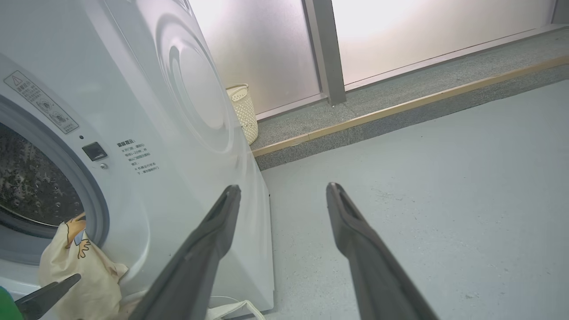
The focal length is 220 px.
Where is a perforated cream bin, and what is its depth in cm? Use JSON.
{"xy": [244, 111], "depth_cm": 98.0}
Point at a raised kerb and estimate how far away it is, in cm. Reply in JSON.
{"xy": [400, 107], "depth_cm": 96.4}
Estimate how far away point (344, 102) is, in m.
1.16
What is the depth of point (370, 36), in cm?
115.2
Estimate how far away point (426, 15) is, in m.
1.12
